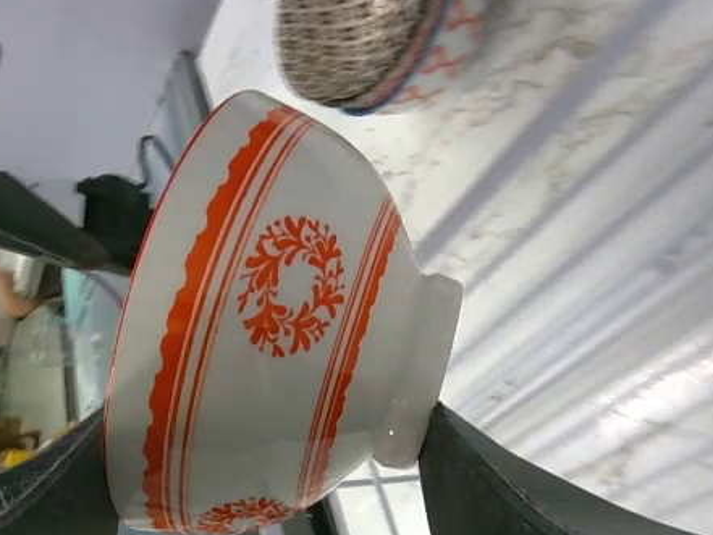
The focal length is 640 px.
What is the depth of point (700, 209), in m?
0.254
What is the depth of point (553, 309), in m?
0.310
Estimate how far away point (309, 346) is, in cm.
11.8
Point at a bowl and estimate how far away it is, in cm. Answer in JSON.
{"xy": [286, 335], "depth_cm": 11.6}
